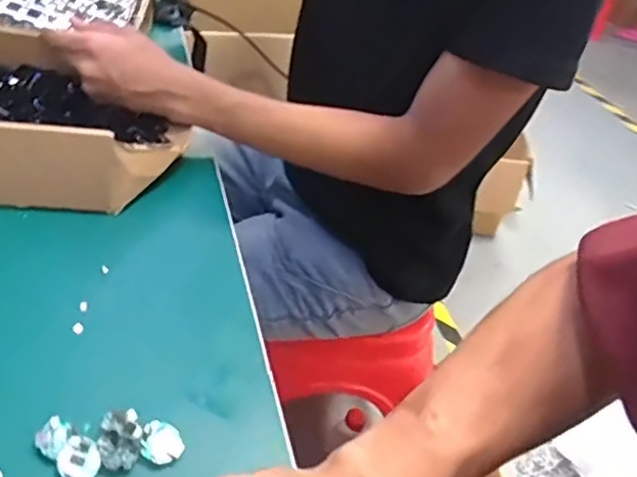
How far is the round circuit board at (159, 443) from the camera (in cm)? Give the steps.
Endpoints: (157, 419), (157, 467)
True size: about 2.9 cm
Size in the image = 467 - 419 = 48 px
Focal length: about 640 px
Distance = focal length * true size / size in the image = 640 * 2.9 / 48 = 38.7 cm
